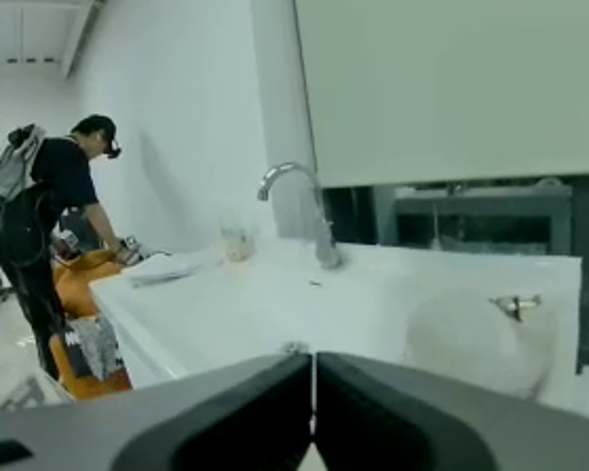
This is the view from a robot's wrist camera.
Question: In terms of distance from the camera, does the spot at (72, 102) exceed the spot at (467, 343)? (yes/no)
Answer: Yes

Question: what's the real distance the spot at (467, 343) to the spot at (210, 24)
(in cm)
Answer: 121.8 cm

Question: How big is the depth gap between the spot at (210, 24) and the spot at (376, 254) in cm?
Answer: 27.3 cm

Question: camera to the spot at (492, 98) distance pls
(in cm)
Answer: 58.9 cm

Question: What depth does the camera see the spot at (290, 180) at in cm?
Answer: 99.7 cm

Question: How far into the scene is the spot at (279, 332), counting from the camera in cm?
Answer: 54.1 cm

